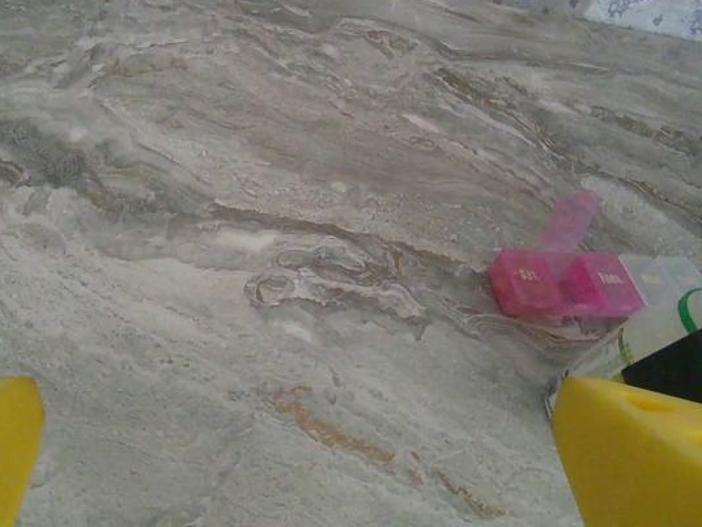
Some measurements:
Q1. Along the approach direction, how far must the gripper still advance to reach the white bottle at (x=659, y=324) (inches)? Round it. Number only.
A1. 4

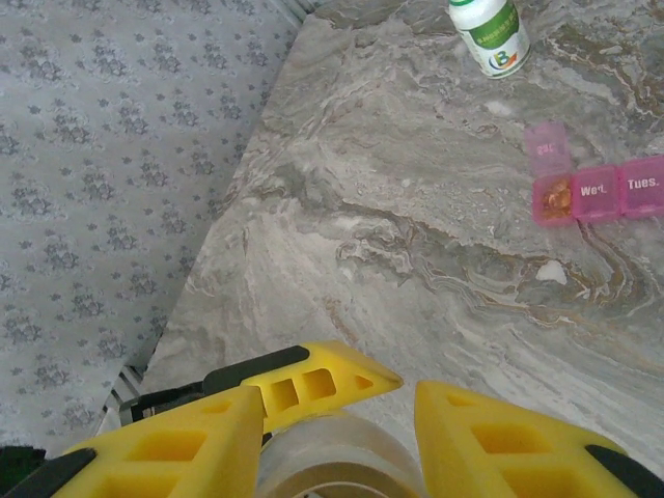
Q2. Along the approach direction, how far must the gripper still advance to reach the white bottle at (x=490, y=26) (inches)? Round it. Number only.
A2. 13

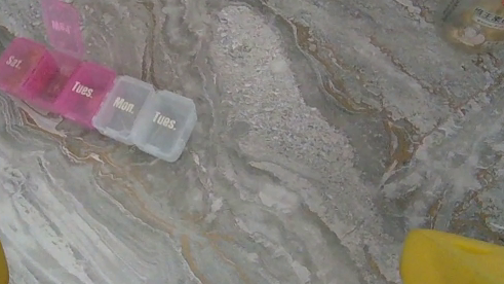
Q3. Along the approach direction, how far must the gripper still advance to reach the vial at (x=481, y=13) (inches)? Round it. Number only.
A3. 7

